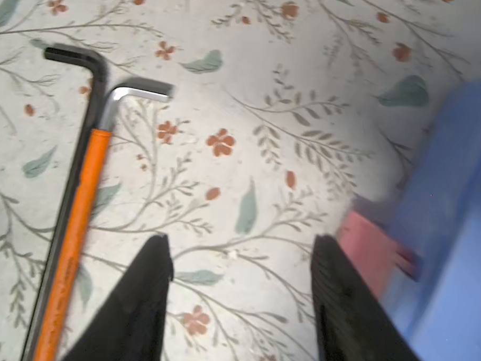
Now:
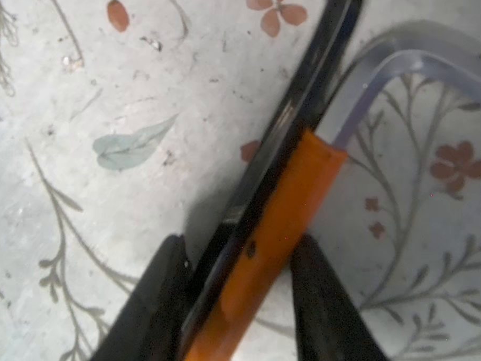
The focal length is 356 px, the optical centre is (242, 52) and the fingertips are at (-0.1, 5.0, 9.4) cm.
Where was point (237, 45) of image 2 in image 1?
[78, 109]
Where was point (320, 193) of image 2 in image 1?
[105, 153]
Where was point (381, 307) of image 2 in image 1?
[153, 202]
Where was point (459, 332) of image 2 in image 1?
[185, 202]
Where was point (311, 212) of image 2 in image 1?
[103, 163]
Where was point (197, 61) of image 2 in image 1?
[63, 119]
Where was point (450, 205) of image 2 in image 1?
[168, 147]
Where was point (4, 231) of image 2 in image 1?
out of view
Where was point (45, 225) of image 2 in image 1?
[1, 216]
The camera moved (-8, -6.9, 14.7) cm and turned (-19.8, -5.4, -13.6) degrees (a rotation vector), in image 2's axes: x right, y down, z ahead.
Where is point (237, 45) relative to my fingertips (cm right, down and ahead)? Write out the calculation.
Match in image 1: (78, 109)
Lens distortion: small
Corrected for the turn = (78, 109) rotated by (19.8, 5.4, 13.6) degrees = (120, -50)
Shift in x = 120 - 237 = -117 px
Pixels from centre = 120 - 242 = -122 px
Depth = (focal length * move right - pixels from centre * move ahead) / shift = (356 * (-8) - (-122) * 14.7) / (-117) = (-2848 - (-1793.4)) / (-117) = -1054.6 / (-117) = 9.0 cm
Right of the camera = (x - centre x) * depth / focal length = (237 - 242) * 9.0 / 356 = -0.1 cm
Down from the camera = (y - centre y) * depth / focal length = (45 - 52) * 9.0 / 356 = -0.2 cm
From the fingertips = (right, down, depth) - fingertips = (-0.1, -0.2, 9.0) - (-0.1, 5.0, 9.4) = (0.0, -5.2, -0.4) cm
Is that point where the fingertips would close? no
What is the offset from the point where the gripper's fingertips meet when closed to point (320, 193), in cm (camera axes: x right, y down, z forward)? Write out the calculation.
Match in image 1: (105, 153)
Lens distortion: small
Corrected for the turn = (105, 153) rotated by (19.8, 5.4, 13.6) degrees = (140, -2)
Shift in y = -2 - 193 = -195 px
Pixels from centre = -2 - 52 = -54 px
Depth = (focal length * move down - pixels from centre * move ahead) / shift = (356 * (-6.9) - (-54) * 14.7) / (-195) = (-2456.4 - (-793.8)) / (-195) = -1662.6 / (-195) = 8.5 cm
Right of the camera ~ 1.9 cm
Down from the camera ~ 3.2 cm
From the fingertips = (right, down, depth) - fingertips = (1.9, 3.2, 8.5) - (-0.1, 5.0, 9.4) = (2.0, -1.8, -0.9) cm
Is that point where the fingertips would close? no
